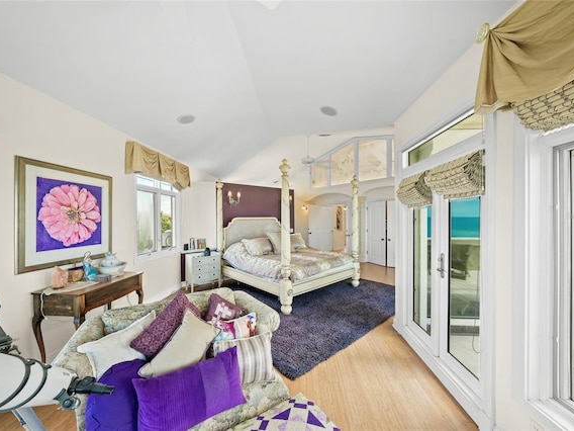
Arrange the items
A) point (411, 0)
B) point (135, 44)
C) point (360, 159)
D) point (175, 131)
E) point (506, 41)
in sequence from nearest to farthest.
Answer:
point (506, 41), point (411, 0), point (135, 44), point (175, 131), point (360, 159)

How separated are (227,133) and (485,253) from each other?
3.49m

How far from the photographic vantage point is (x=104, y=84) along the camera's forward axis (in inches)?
88.1

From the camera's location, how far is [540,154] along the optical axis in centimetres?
134

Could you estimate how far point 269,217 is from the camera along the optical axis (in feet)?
21.0

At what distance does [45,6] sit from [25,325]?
2.38m

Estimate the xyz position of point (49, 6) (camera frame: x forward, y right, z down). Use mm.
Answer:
(1583, -1604, -1403)

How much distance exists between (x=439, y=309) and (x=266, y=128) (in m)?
3.37

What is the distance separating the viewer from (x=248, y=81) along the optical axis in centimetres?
292

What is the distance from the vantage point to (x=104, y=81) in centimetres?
221

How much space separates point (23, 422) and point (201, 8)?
2.57 m

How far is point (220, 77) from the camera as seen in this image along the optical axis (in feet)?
8.88

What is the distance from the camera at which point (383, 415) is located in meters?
1.73

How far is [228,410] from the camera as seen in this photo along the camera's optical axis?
134 centimetres

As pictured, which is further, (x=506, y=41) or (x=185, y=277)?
(x=185, y=277)

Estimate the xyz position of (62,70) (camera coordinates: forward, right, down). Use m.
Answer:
(1.97, -1.88, -1.21)

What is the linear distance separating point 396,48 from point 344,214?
26.4ft

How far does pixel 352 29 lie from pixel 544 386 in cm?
255

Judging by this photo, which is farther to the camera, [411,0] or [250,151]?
[250,151]

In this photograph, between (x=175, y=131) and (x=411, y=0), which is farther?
(x=175, y=131)

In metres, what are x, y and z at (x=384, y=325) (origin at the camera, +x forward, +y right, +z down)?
(3.11, 1.21, 1.37)

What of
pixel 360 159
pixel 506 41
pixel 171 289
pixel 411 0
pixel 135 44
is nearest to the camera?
pixel 506 41

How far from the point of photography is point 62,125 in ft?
7.30
